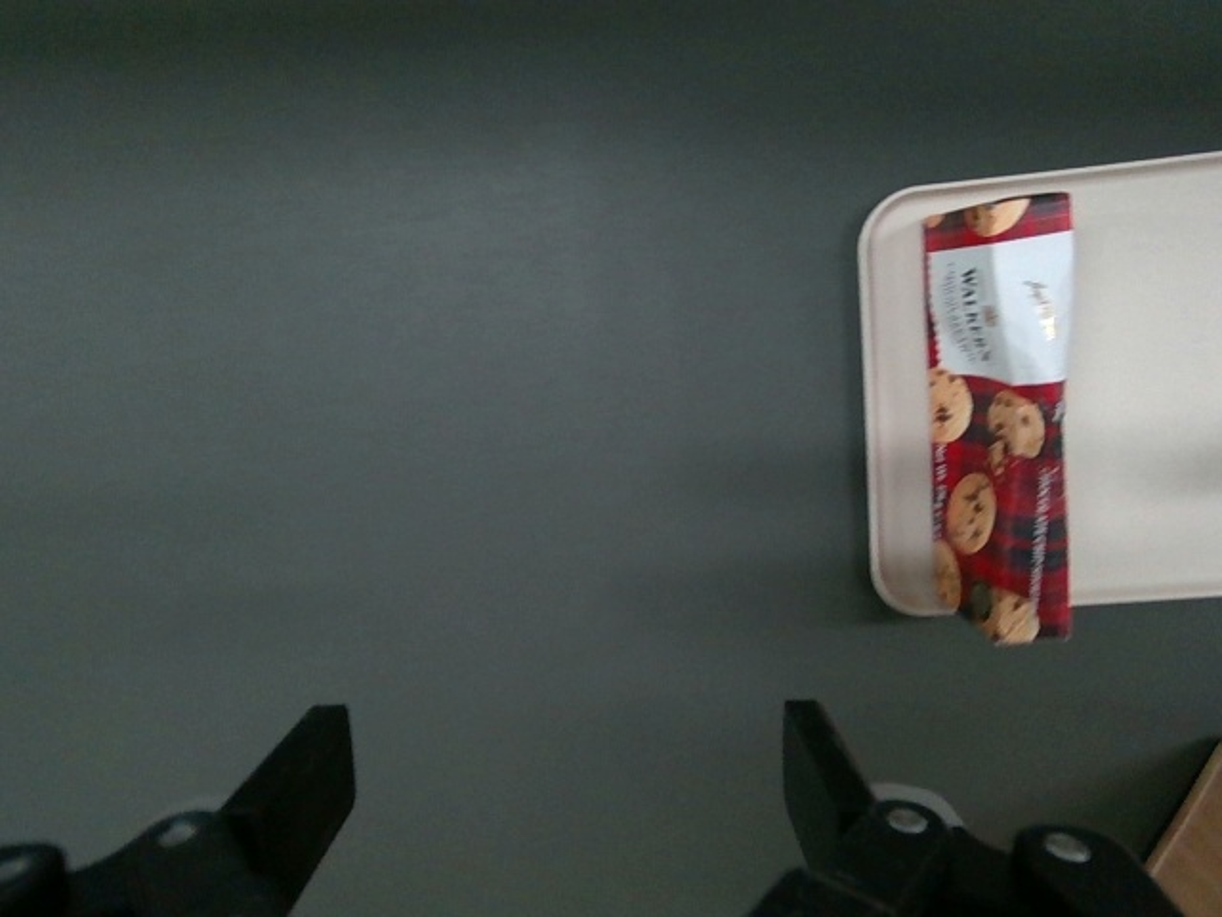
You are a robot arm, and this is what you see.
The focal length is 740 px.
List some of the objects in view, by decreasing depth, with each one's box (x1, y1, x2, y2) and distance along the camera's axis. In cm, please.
white tray: [859, 153, 1222, 615], 45.0 cm
red cookie packet: [924, 193, 1073, 646], 35.9 cm

